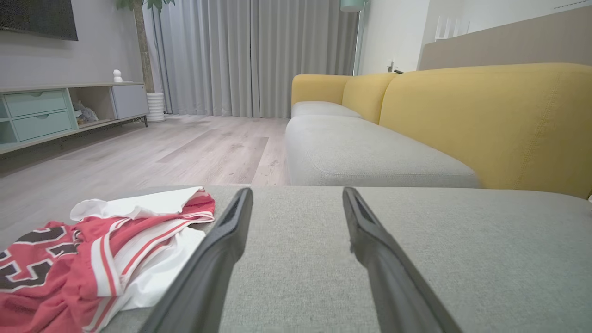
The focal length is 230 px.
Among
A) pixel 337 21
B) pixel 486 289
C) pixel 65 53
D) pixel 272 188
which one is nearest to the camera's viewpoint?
pixel 486 289

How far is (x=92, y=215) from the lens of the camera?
0.274 m

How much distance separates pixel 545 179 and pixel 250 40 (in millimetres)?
3645

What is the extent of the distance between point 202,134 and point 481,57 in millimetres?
2356

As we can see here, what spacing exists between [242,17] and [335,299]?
3.913 metres

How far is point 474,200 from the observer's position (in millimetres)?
420

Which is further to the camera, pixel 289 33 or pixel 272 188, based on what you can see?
pixel 289 33

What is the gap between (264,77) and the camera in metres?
3.510

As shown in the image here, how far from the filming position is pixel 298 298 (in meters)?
0.214

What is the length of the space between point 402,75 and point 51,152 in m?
2.676

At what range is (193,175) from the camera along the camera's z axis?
142.8cm

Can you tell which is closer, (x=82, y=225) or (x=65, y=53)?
(x=82, y=225)

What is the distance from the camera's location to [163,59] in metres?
3.338

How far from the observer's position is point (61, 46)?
1.867 meters

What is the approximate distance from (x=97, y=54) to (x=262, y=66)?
200.9cm

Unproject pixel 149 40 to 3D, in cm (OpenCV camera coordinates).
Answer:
(-210.5, -196.1, 315.7)

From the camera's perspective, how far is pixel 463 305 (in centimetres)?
20.9

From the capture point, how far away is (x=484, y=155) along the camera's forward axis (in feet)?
2.446

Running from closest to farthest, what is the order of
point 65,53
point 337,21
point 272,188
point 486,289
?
point 486,289, point 272,188, point 65,53, point 337,21

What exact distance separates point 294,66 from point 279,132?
4.660 feet

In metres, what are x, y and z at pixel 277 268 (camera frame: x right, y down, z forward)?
(-0.020, 0.100, 0.245)

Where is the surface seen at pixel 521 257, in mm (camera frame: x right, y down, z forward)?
(281, 101, 268)

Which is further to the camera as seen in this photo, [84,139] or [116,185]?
[84,139]
